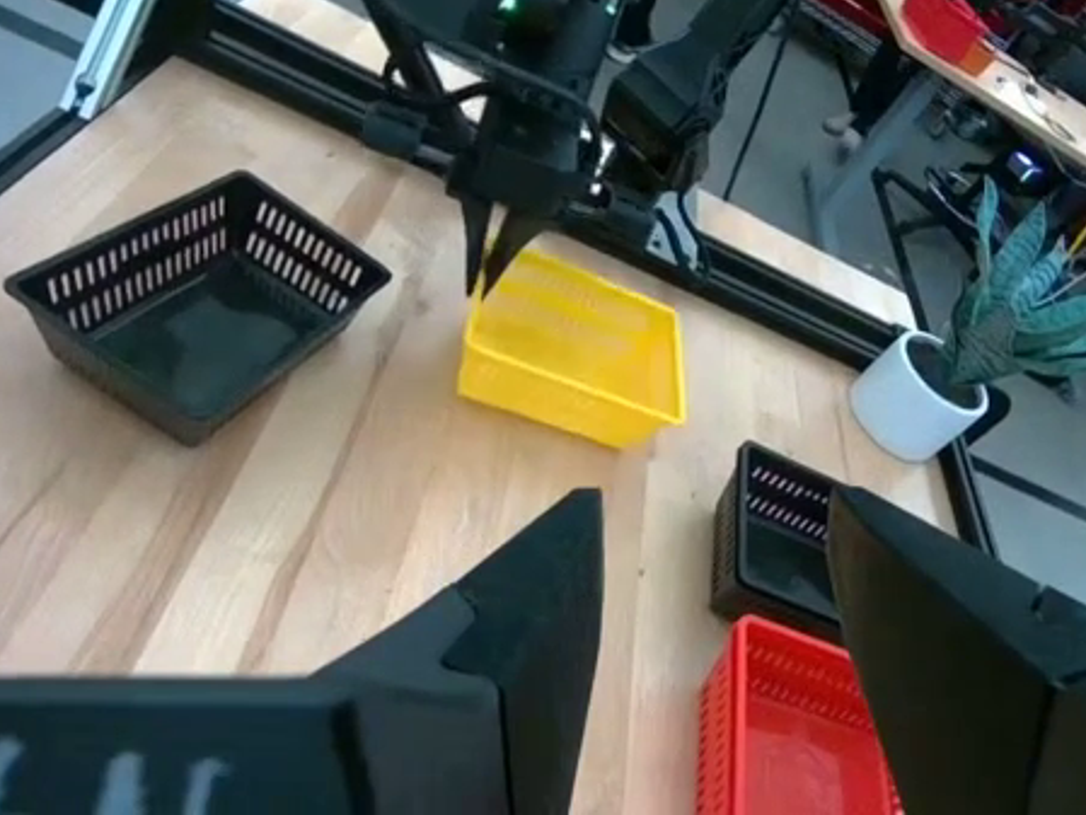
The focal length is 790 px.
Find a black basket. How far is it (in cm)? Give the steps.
Position in the image: (182, 308)
Endpoints: (84, 376), (296, 208)
Apparent span = √((296 - 84)² + (376 - 208)²) = 270 px
True span ≈ 15.0 cm
Distance = focal length × true span / apparent span = 790 × 15.0 / 270 = 43.9 cm
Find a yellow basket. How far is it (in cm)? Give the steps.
Position in the image: (574, 347)
Endpoints: (470, 314), (683, 385)
Apparent span = √((683 - 470)² + (385 - 314)²) = 225 px
True span ≈ 15.8 cm
Distance = focal length × true span / apparent span = 790 × 15.8 / 225 = 55.5 cm
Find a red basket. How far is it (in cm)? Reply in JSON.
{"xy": [944, 25], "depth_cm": 217.4}
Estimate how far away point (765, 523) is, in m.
0.554
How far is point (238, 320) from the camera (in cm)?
45.9
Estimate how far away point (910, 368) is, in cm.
66.3
